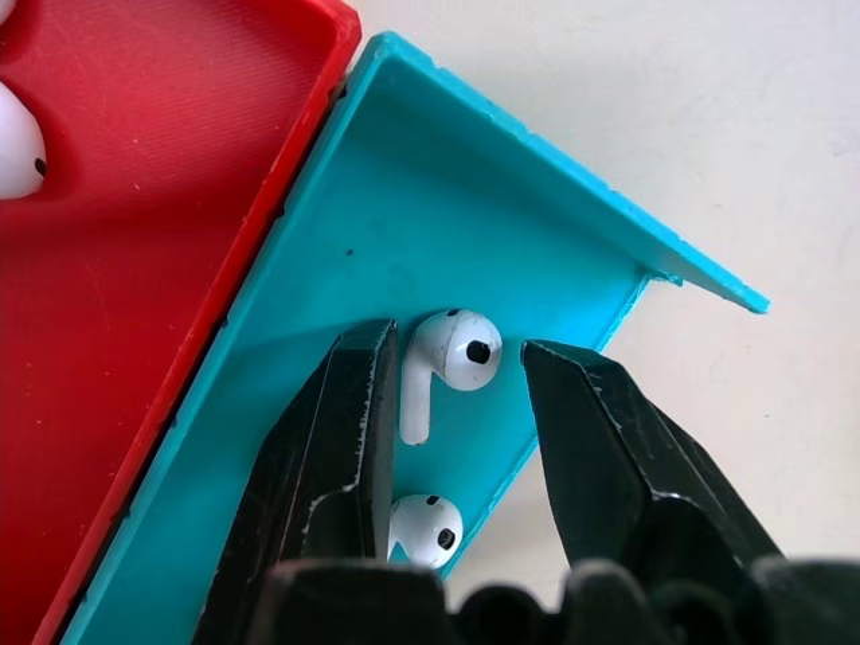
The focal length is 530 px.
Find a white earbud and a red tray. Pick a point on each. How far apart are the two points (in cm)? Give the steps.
White earbud: at (454, 343), depth ~ 9.7 cm
Red tray: at (180, 110), depth ~ 7.9 cm
Gap across the image ~ 5.5 cm
Depth gap = 9.7 - 7.9 = 1.8 cm
Total distance = sqrt(gap across the image**2 + depth gap**2) = sqrt(5.5**2 + 1.8**2) = 5.8 cm
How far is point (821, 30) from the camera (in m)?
0.105
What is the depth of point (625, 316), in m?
0.110
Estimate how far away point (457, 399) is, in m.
0.107
